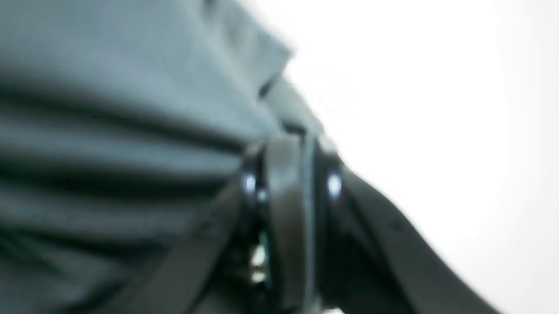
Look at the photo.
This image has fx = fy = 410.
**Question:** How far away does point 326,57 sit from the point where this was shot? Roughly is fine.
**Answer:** 237 mm

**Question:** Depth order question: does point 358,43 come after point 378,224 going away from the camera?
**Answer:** yes

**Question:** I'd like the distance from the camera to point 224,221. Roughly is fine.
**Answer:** 86 mm

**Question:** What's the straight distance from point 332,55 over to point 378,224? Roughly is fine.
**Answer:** 173 mm

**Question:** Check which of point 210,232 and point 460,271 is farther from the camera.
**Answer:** point 460,271

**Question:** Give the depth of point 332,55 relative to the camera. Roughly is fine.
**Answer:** 238 mm

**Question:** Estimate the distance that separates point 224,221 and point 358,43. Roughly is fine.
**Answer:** 185 mm

